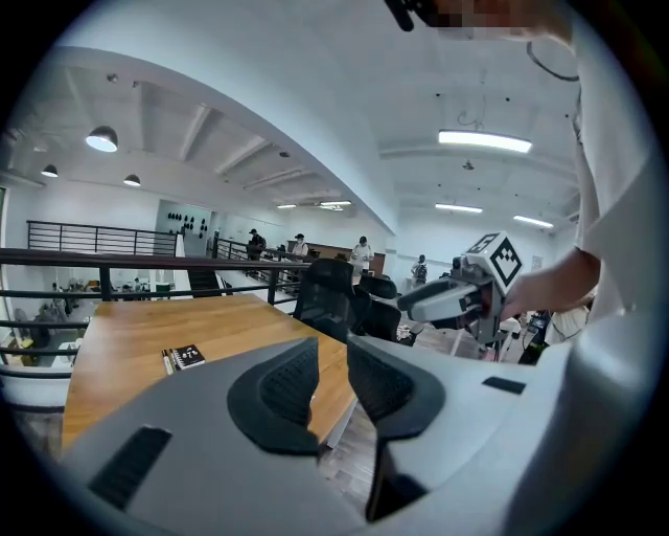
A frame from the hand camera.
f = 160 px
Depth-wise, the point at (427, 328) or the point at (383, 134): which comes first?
the point at (383, 134)
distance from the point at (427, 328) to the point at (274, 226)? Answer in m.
roughly 6.08 m
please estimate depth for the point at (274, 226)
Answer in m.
roughly 6.02 m
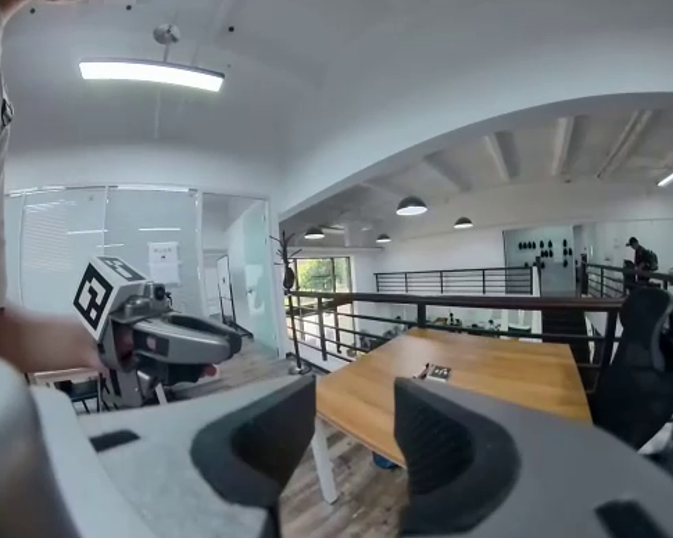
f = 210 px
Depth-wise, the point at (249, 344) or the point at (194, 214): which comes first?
the point at (194, 214)
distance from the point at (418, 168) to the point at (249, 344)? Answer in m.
roughly 5.14 m
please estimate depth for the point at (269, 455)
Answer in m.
roughly 0.06 m
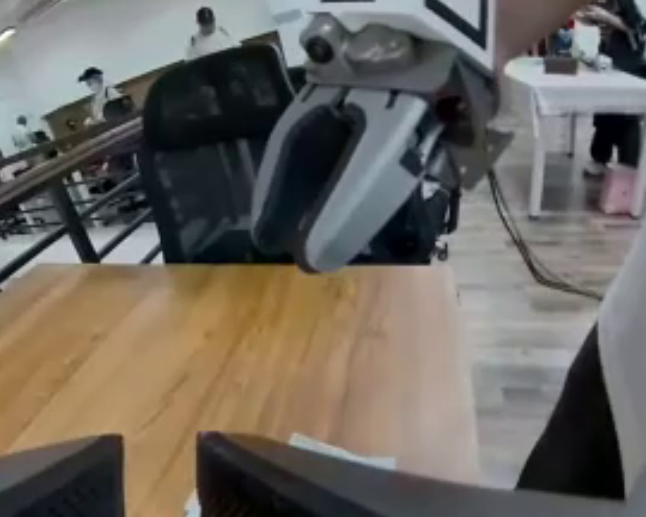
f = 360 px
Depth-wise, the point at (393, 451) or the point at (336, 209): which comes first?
the point at (336, 209)
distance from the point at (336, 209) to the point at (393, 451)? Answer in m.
roughly 0.30 m
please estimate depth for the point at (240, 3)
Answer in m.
roughly 4.52 m
